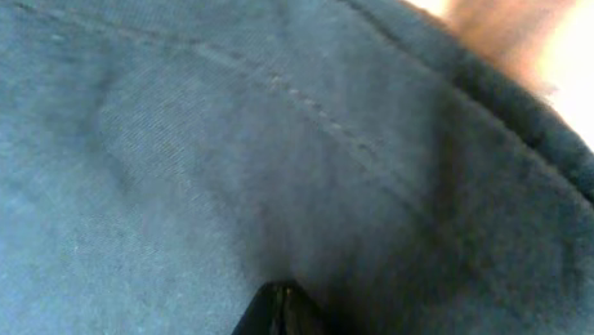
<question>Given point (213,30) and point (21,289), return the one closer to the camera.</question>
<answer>point (213,30)</answer>
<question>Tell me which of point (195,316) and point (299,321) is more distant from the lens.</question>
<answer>point (195,316)</answer>
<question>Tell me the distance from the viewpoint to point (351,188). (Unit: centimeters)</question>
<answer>9.8</answer>
